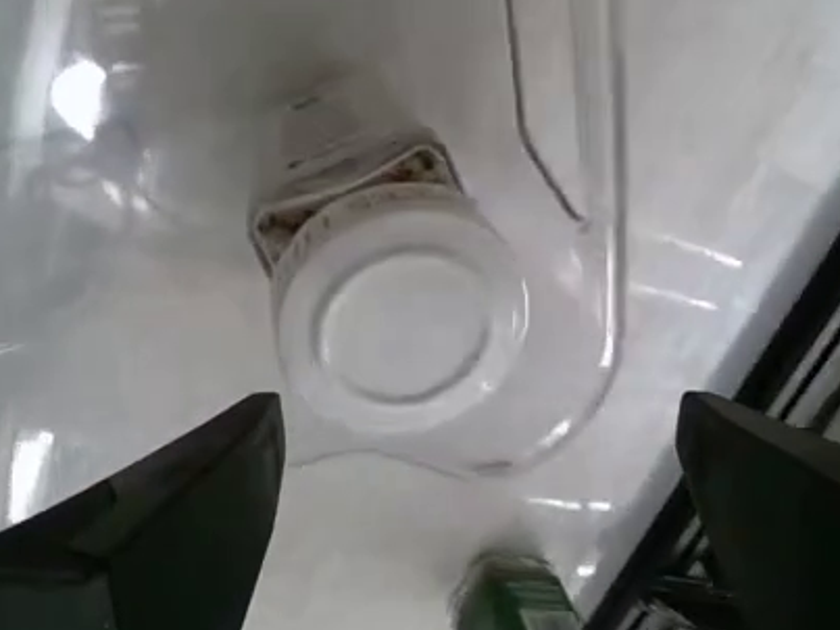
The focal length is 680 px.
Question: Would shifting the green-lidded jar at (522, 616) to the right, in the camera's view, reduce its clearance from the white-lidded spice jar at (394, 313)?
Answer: no

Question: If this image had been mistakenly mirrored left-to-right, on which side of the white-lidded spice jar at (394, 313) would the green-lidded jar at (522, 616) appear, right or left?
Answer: left

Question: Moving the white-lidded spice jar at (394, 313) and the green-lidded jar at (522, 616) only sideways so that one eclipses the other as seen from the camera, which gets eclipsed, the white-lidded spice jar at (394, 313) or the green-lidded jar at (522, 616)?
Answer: the green-lidded jar

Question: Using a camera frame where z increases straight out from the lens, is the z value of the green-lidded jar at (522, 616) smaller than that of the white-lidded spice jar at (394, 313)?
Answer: no

